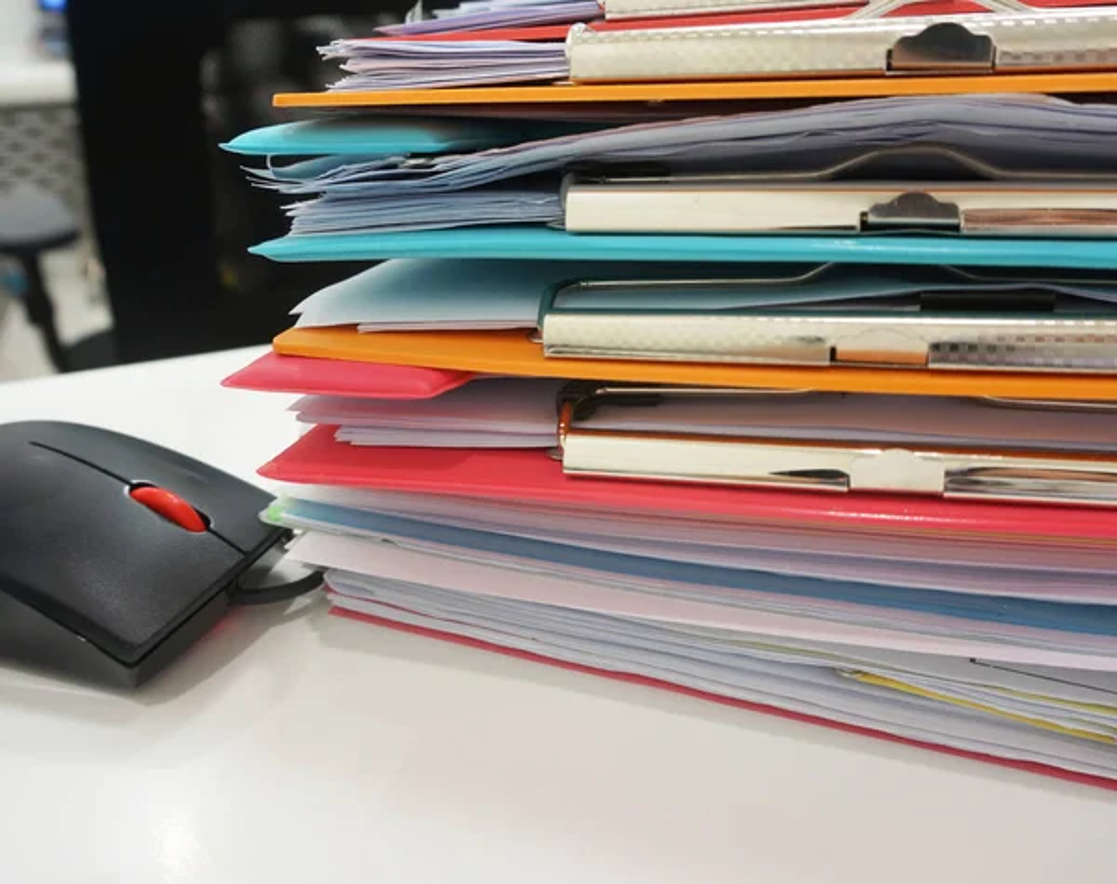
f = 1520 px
farthest of the clipboard metal clip at pixel [942, 53] and the mouse scroll wheel:
The mouse scroll wheel.
the mouse cable_width:
0.4 cm.
range the mouse scroll wheel at pixel [170, 507] to the clipboard metal clip at pixel [942, 53]:
22.7 cm.
the mouse scroll wheel grip opening:
0.7 cm.
